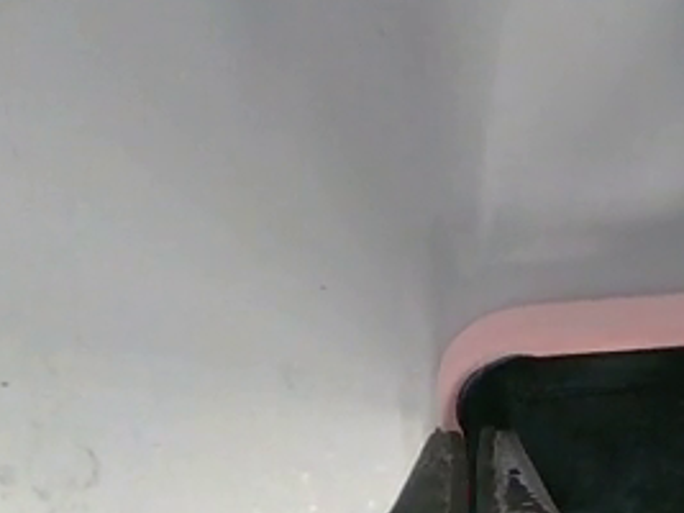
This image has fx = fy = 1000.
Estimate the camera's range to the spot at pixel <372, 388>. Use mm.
156
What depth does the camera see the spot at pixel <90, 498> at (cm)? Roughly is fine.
17
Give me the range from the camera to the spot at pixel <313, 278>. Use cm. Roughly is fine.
15
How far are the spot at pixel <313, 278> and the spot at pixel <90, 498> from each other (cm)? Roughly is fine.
6
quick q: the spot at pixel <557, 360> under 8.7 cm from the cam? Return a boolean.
false
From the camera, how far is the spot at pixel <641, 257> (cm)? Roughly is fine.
14
